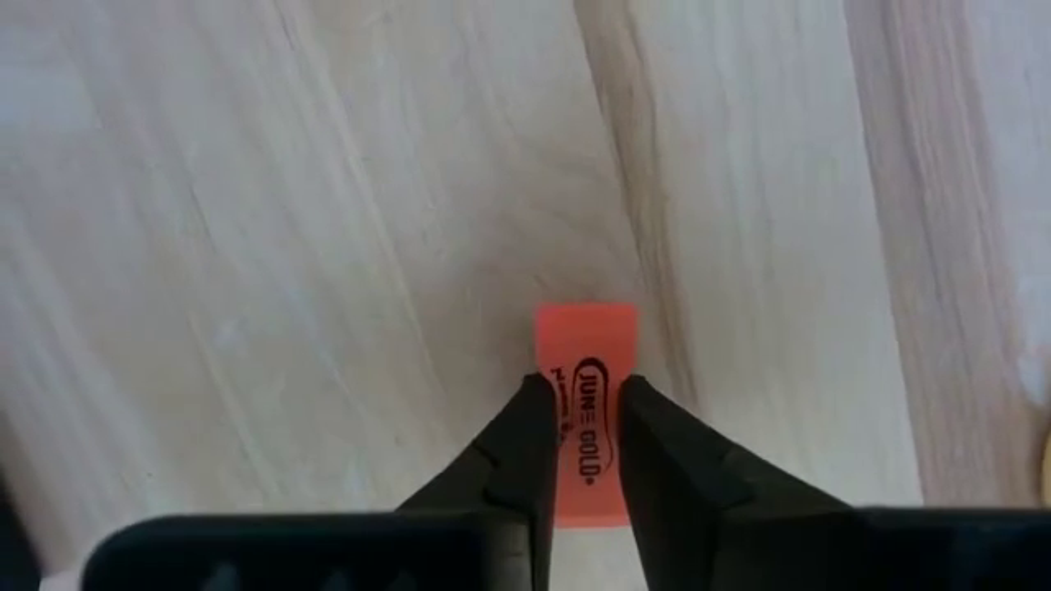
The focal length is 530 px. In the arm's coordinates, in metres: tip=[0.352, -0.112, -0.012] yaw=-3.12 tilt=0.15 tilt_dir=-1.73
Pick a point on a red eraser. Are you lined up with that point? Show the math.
Red eraser: at (585, 365)
Where the gripper would land: (579, 393)
Error right in the image ≈ 0.000 m
Error up in the image ≈ 0.009 m
Image right, in the arm's axes = (cos(yaw), sin(yaw)) = (cos(-3.12), sin(-3.12)) = (-1.000, -0.022)
Image up, in the arm's axes = (-sin(yaw), cos(yaw)) = (0.022, -1.000)
Move = error right · image right + error up · image up = 0.000 · (-1.000, -0.022) + 0.009 · (0.022, -1.000) = (0.000, -0.009) m
Goal = tip + move = (0.352, -0.112) + (0.000, -0.009) = (0.352, -0.121) m
Length of the move = √(0.000² + (-0.009)²) = 0.009 m
Lined up (within 0.02 m)? 0.009 < 0.02, so yes
